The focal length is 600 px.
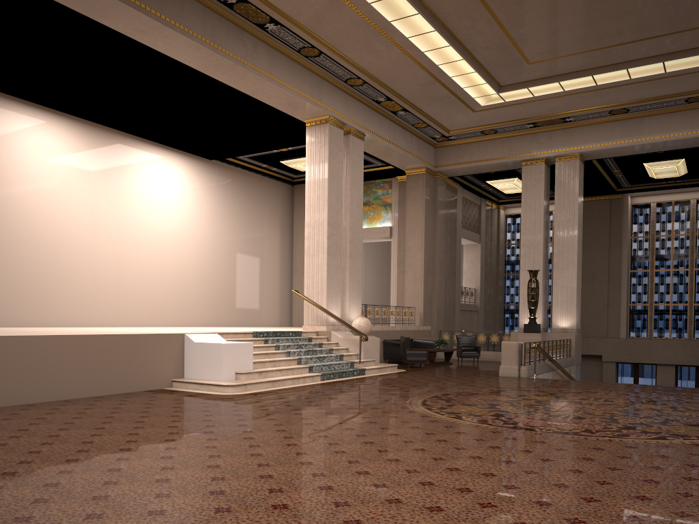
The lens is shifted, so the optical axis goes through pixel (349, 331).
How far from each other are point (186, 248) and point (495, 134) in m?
10.4

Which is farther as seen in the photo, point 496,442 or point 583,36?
point 583,36

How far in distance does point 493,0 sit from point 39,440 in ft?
36.1

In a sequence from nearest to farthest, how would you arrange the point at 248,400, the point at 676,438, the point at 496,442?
the point at 496,442 → the point at 676,438 → the point at 248,400

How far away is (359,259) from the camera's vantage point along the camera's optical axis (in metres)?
16.5

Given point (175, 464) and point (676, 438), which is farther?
point (676, 438)

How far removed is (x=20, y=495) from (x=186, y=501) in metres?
1.19

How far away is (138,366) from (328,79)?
346 inches

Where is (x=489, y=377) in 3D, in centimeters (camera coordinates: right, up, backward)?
(316, -105, -1355)

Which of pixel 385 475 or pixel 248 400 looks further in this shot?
pixel 248 400

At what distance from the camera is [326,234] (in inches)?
596

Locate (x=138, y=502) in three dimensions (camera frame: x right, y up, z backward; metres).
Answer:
(-1.41, -1.15, -4.03)

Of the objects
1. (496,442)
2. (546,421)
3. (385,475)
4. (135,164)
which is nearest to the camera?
(385,475)

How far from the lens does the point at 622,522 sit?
3770 mm

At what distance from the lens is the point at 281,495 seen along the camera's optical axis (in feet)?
13.9

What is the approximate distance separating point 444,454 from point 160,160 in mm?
14974

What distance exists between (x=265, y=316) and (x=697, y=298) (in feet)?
53.5

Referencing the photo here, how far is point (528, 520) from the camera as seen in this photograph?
3770 millimetres

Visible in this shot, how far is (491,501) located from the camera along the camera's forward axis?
416 cm

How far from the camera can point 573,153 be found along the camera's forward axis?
17995 mm

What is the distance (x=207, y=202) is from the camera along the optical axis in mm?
19307

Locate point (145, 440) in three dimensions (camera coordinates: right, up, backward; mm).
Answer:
(-2067, -1107, -6080)

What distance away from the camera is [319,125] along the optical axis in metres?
15.2
